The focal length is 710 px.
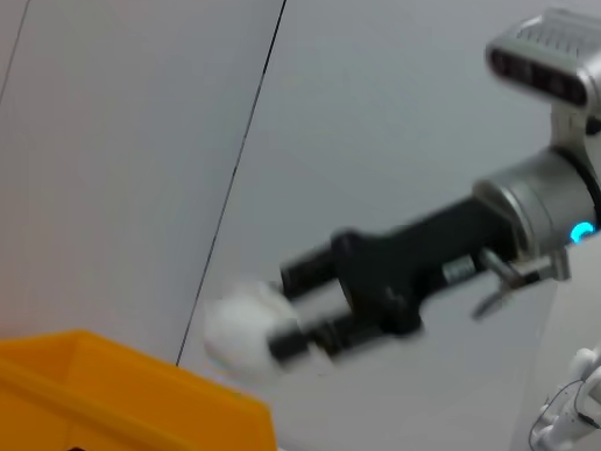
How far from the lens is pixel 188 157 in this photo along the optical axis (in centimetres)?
77.3

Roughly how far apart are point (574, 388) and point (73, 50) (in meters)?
1.73

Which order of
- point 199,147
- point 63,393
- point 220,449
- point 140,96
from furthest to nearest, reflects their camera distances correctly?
1. point 199,147
2. point 140,96
3. point 220,449
4. point 63,393

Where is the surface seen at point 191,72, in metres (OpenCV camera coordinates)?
(-0.113, -0.159, 0.732)

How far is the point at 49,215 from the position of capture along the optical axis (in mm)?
595

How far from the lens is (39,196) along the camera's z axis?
1.890ft

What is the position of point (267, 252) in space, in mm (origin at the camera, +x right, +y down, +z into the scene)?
(-41, 33, 867)

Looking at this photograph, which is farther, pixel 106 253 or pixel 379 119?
pixel 379 119

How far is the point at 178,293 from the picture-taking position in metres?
0.84

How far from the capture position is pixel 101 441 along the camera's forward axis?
17.67 inches

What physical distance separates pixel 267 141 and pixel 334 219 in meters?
0.13

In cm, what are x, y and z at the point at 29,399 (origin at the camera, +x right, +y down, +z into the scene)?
(-17.8, 11.4, 46.5)

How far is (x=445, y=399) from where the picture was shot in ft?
2.64

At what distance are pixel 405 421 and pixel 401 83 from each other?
387 mm

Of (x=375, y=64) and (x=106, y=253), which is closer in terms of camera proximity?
(x=106, y=253)

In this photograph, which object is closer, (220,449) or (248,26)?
(220,449)

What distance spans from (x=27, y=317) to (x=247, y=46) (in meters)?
0.40

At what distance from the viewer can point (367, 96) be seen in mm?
841

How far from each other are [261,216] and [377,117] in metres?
0.18

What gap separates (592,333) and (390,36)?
1735 millimetres

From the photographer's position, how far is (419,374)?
81.3cm

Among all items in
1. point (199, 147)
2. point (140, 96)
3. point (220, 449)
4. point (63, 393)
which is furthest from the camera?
point (199, 147)

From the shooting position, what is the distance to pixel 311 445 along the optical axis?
2.767 ft
